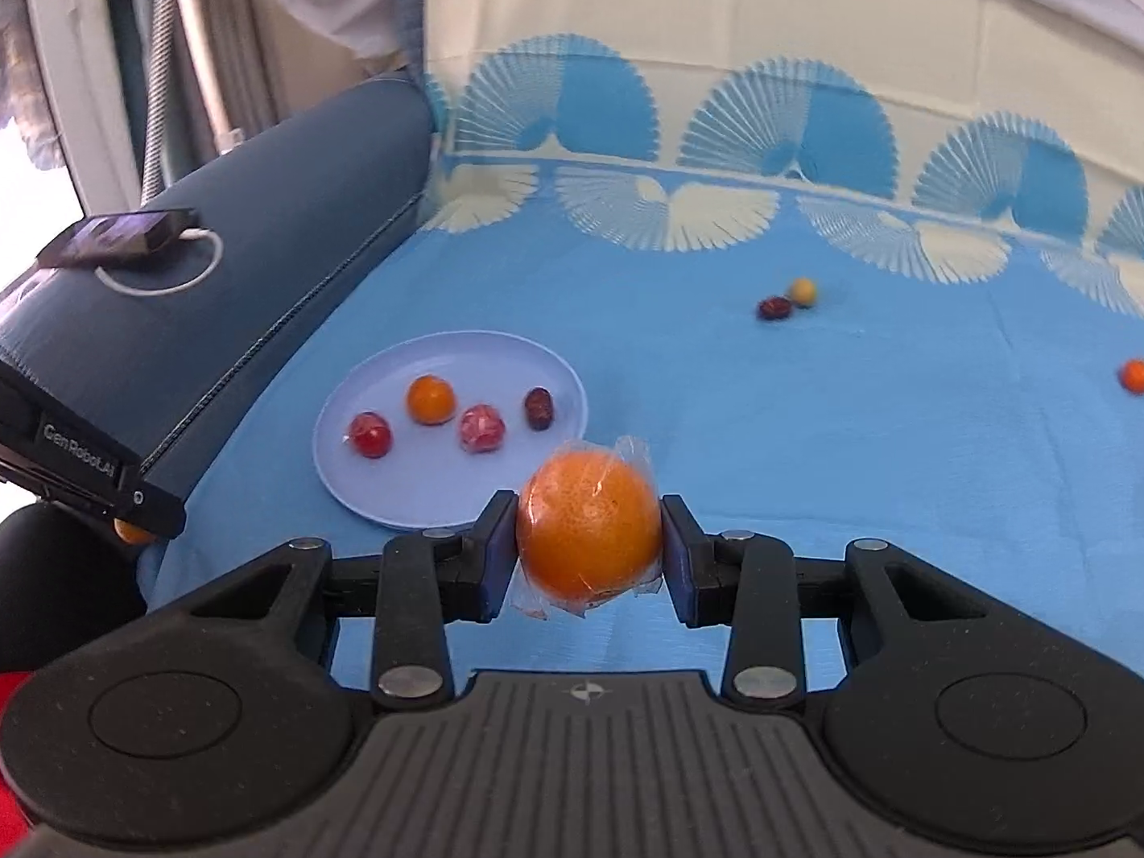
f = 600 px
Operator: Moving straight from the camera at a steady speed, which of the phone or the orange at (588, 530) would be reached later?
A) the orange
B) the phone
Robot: B
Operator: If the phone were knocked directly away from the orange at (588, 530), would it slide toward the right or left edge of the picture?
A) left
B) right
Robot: A
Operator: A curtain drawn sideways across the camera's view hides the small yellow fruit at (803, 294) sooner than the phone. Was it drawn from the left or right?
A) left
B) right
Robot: B
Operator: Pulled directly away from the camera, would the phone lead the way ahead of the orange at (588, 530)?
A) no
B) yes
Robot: B
